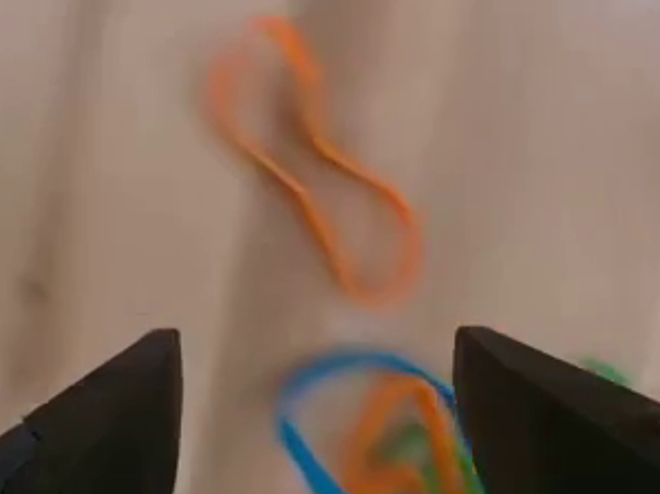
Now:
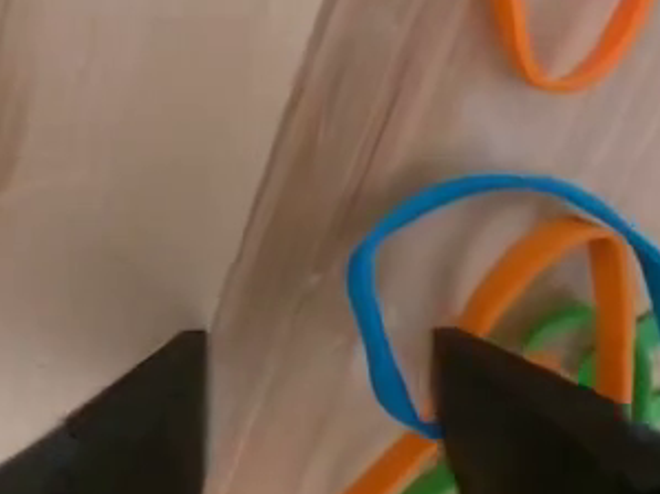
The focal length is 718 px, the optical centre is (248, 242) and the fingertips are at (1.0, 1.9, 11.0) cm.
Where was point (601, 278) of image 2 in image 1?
[427, 414]
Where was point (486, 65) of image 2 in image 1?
[333, 294]
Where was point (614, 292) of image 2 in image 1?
[436, 423]
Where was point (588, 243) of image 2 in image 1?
[415, 391]
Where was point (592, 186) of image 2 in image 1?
[408, 356]
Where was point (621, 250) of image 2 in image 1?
[434, 394]
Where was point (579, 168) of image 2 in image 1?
[399, 344]
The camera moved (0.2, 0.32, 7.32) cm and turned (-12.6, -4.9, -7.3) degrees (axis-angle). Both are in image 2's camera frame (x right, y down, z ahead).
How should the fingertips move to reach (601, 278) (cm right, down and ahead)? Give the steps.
Match in image 1: (427, 414)
Lens distortion: small
With the camera's turn undone = (427, 414) rotated by (12.6, 4.9, 7.3) degrees = (474, 280)
Disparity in x = 474 - 601 = -127 px
Pixels from centre = 474 - 248 = 226 px
Depth = (focal length * move right - pixels from centre * move ahead) / disparity = (718 * 0.2 - 226 * 7.32) / (-127) = (143.6 - 1654.32) / (-127) = -1510.72 / (-127) = 11.9 cm
Right of the camera = (x - centre x) * depth / focal length = (601 - 248) * 11.9 / 718 = 5.9 cm
Down from the camera = (y - centre y) * depth / focal length = (278 - 242) * 11.9 / 718 = 0.6 cm
From the fingertips = (right, down, depth) - fingertips = (5.9, 0.6, 11.9) - (1.0, 1.9, 11.0) = (4.9, -1.3, 0.9) cm
Between the fingers? maybe
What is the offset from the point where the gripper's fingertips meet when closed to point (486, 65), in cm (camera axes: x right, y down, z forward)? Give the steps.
Match in image 1: (333, 294)
Lens distortion: small
With the camera's turn undone = (333, 294) rotated by (12.6, 4.9, 7.3) degrees = (400, 150)
Disparity in x = 400 - 486 = -86 px
Pixels from centre = 400 - 248 = 152 px
Depth = (focal length * move right - pixels from centre * move ahead) / disparity = (718 * 0.2 - 152 * 7.32) / (-86) = (143.6 - 1112.64) / (-86) = -969.04 / (-86) = 11.3 cm
Right of the camera = (x - centre x) * depth / focal length = (486 - 248) * 11.3 / 718 = 3.7 cm
Down from the camera = (y - centre y) * depth / focal length = (65 - 242) * 11.3 / 718 = -2.8 cm
From the fingertips = (right, down, depth) - fingertips = (3.7, -2.8, 11.3) - (1.0, 1.9, 11.0) = (2.7, -4.7, 0.3) cm
Between the fingers? no
